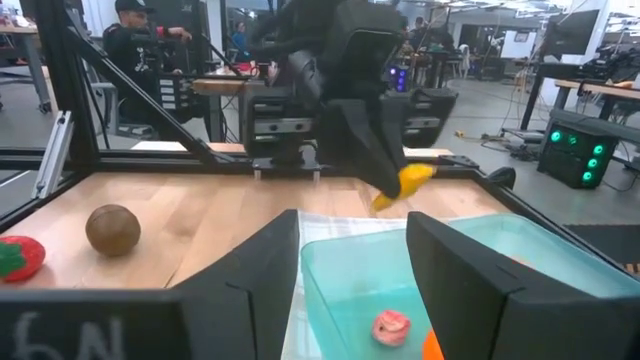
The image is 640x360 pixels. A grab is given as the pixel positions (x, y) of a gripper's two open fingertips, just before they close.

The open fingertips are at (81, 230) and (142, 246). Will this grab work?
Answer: Yes

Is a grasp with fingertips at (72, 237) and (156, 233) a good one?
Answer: Yes

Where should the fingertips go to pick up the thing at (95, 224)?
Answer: [[76, 245], [149, 227]]

